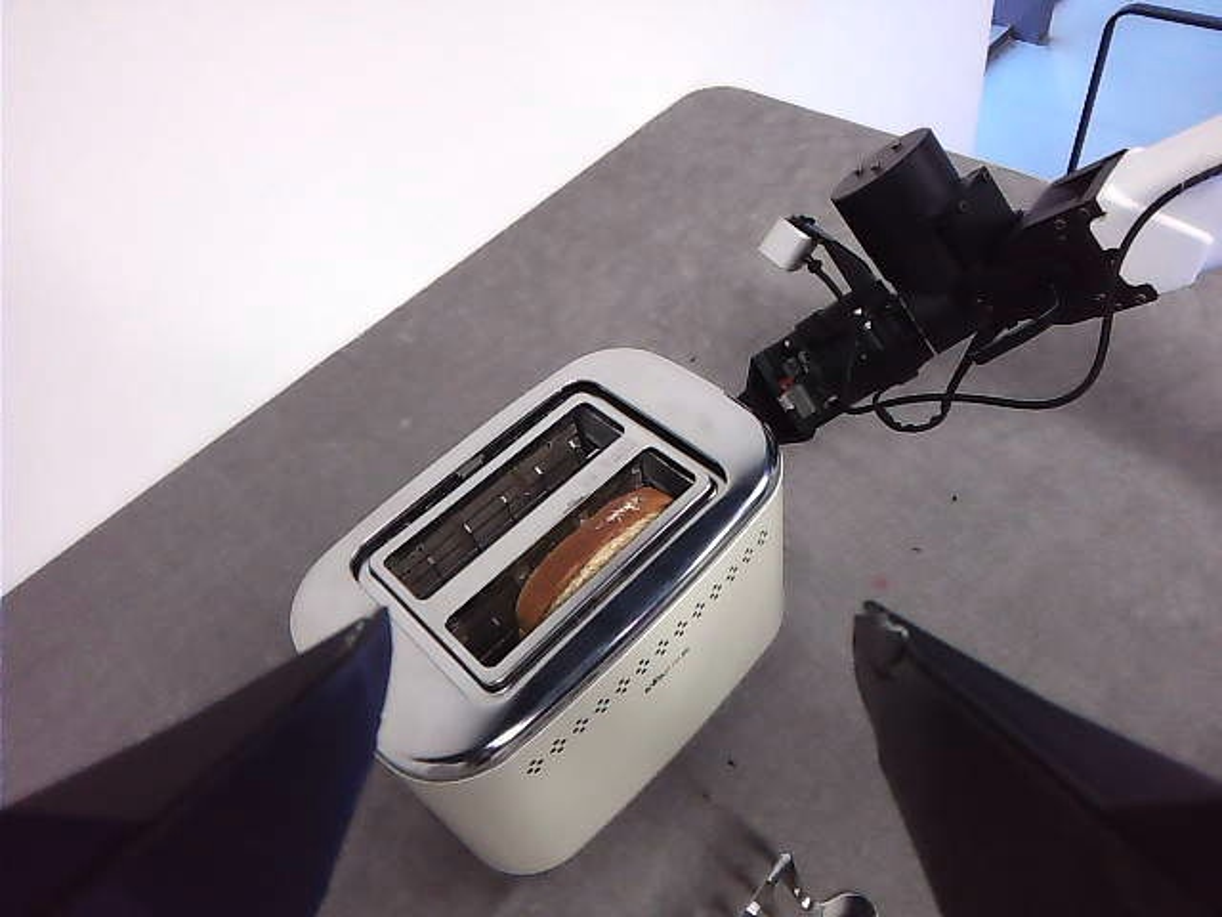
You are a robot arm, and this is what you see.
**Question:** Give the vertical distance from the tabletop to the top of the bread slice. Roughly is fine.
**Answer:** roughly 178 mm

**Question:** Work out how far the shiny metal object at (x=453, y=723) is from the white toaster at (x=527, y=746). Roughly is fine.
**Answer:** roughly 34 mm

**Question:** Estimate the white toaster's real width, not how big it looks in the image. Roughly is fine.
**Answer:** roughly 246 mm

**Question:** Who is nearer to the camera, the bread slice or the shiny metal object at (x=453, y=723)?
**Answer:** the shiny metal object

